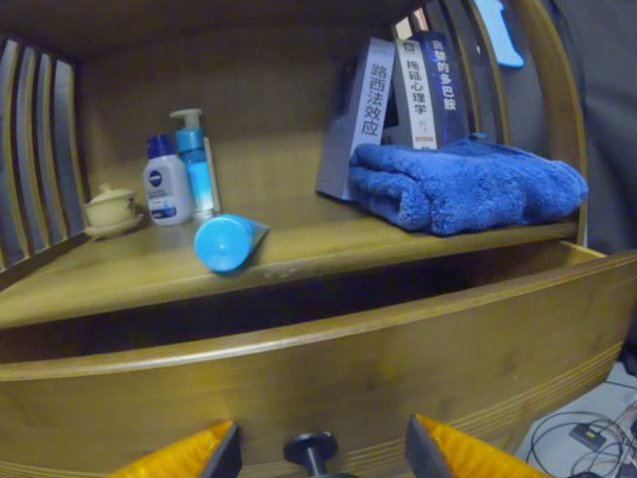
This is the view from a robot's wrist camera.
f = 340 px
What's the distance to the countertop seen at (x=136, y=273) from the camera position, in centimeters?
22 centimeters.
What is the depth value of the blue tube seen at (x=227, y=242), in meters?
Close to 0.18 meters.
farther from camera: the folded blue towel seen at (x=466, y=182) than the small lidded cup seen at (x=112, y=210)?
Nope.
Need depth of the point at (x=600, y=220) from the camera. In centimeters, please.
Approximately 84 centimeters.
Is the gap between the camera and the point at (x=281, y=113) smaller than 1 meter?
Yep.
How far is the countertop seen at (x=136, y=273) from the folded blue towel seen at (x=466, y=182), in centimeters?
roughly 23 centimeters
